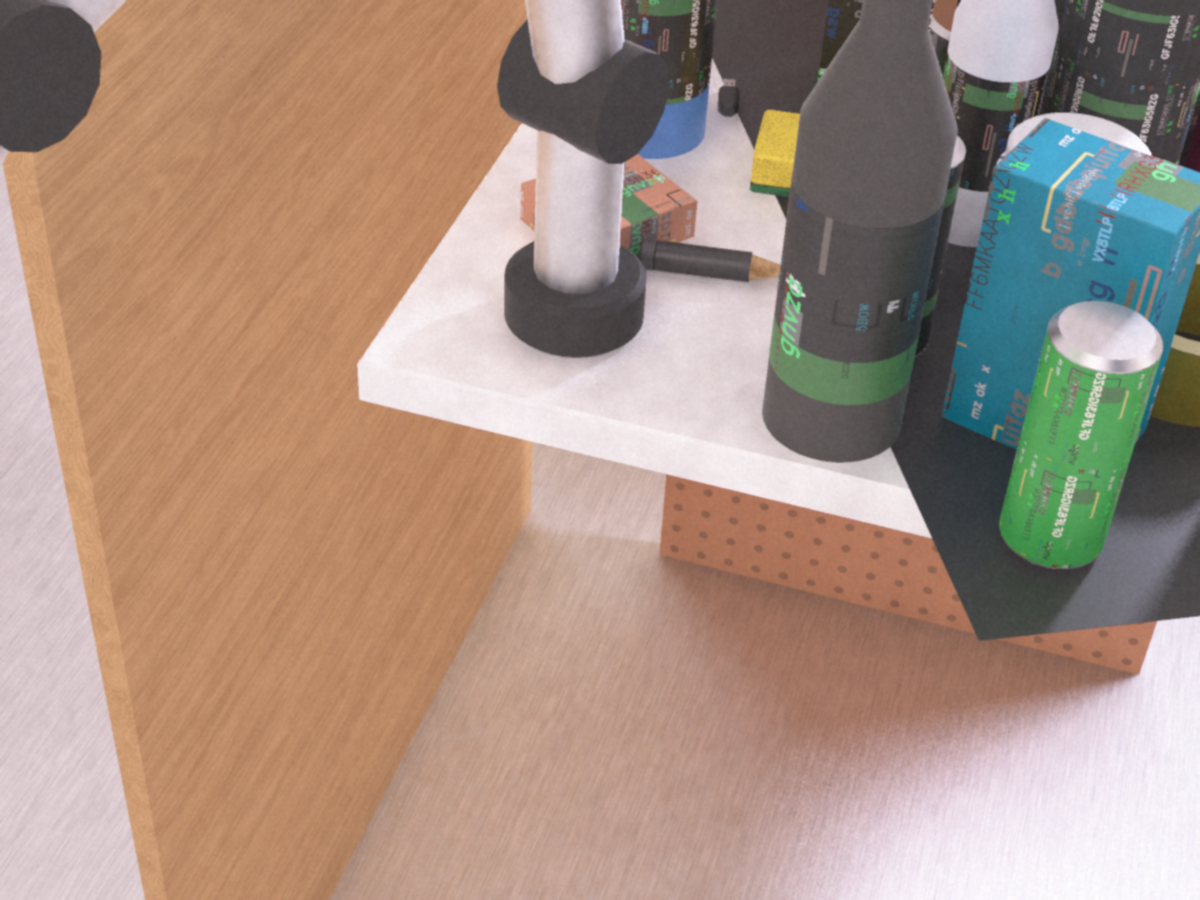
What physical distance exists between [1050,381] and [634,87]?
0.260 meters

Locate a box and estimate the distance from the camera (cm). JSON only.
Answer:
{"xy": [1065, 253], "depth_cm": 93.2}

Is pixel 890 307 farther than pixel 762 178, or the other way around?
pixel 762 178

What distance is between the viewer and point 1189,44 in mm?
1087

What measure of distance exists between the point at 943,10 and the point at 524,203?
36.7 centimetres

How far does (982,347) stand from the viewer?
3.257ft

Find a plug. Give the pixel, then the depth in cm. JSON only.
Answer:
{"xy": [728, 98], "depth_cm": 126.1}

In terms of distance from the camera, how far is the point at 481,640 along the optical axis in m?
2.149

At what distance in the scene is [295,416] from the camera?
1481 millimetres

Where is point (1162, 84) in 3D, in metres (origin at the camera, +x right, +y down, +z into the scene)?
(0.328, -0.213, 1.100)

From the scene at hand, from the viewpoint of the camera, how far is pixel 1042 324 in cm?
96.3

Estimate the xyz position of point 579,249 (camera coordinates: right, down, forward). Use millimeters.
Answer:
(-11, -109, 1029)

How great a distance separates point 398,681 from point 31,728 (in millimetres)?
419

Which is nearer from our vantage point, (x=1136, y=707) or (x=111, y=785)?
(x=111, y=785)

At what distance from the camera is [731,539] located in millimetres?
2216

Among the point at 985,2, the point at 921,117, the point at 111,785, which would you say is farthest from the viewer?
the point at 111,785

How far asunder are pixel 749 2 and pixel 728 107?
0.169 metres

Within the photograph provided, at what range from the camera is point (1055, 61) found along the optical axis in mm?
1141

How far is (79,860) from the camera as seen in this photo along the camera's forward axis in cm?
189.8
